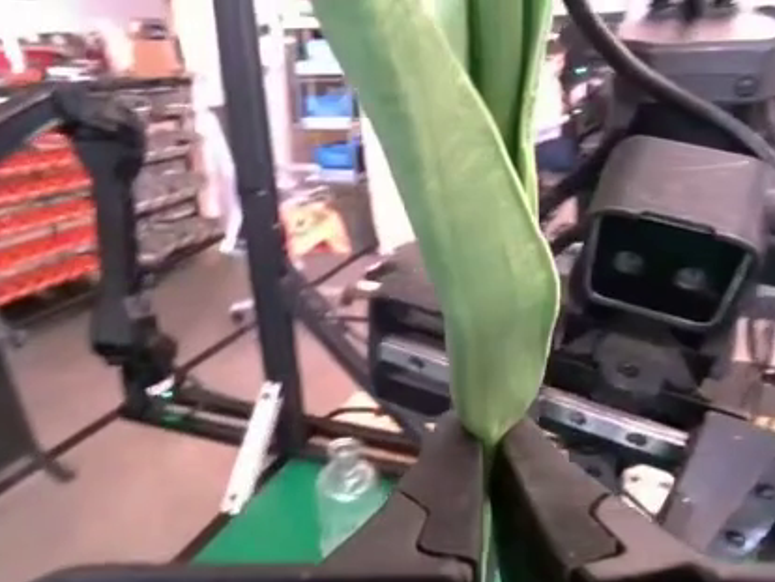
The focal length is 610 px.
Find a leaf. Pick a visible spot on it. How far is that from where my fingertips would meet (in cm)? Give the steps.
Where the fingertips would meet: pixel (486, 442), depth ≈ 10.9 cm
Leaf: pixel (480, 403), depth ≈ 9.5 cm
Ahead = object depth - fingertip depth = 9.5 - 10.9 = -1.4 cm
Right of the fingertips ≈ -0.2 cm
Down from the fingertips ≈ -0.8 cm
Distance = √(ahead² + right² + down²) = √((-1.4)² + (-0.2)² + (-0.8)²) = 1.6 cm
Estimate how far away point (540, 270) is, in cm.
9.1
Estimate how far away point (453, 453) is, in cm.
8.6
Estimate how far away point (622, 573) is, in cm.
5.5
